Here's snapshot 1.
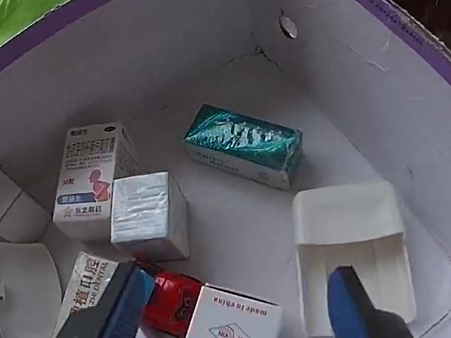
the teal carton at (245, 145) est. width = 0.038 metres
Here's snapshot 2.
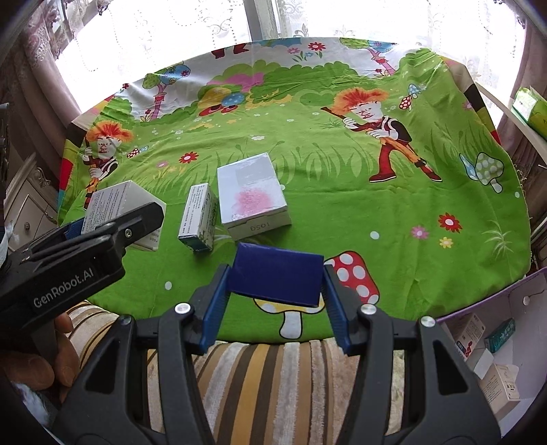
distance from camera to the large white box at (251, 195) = 0.212 metres
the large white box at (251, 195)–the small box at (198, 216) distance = 0.060 metres
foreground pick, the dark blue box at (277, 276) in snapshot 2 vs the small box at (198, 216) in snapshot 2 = the dark blue box
